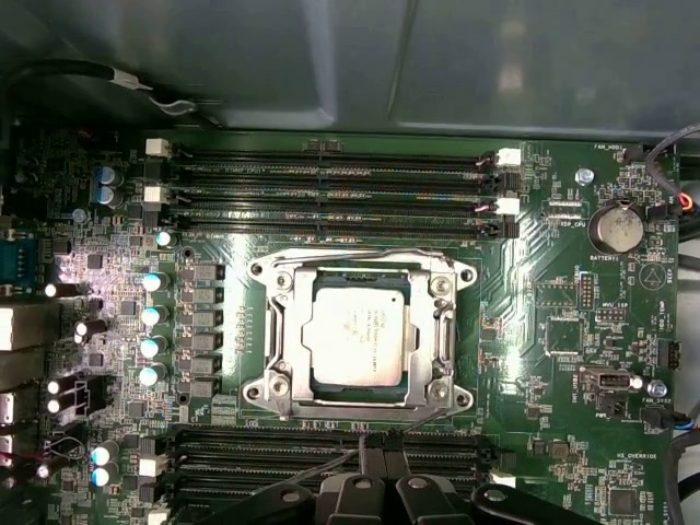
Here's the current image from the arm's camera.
1. At what distance from the camera does the glossy green circuit board at pixel (547, 275) appear?
a. 42.0cm
b. 19.5cm
b. 19.5cm
2. At what distance from the camera does the spot at (492, 221) appear?
a. 8.4cm
b. 18.9cm
c. 5.6cm
d. 12.6cm
b. 18.9cm
3. At what distance from the camera does the cpu cover at pixel (361, 268) appear?
a. 28.6cm
b. 19.1cm
b. 19.1cm
4. At what distance from the camera does the spot at (231, 448) appear?
a. 19.2cm
b. 30.6cm
a. 19.2cm
5. At what distance from the camera does the spot at (253, 368) appear?
a. 27.6cm
b. 13.9cm
c. 19.6cm
c. 19.6cm
6. At what distance from the camera does the spot at (78, 480) appear?
a. 19.7cm
b. 13.2cm
a. 19.7cm
7. Checking: how far is the spot at (625, 391) from my camera right now?
a. 7.2cm
b. 11.7cm
c. 19.1cm
c. 19.1cm
8. Of the spot at (190, 34) and the spot at (642, 266), which sits deeper in the scene?
a. the spot at (190, 34)
b. the spot at (642, 266)
b. the spot at (642, 266)
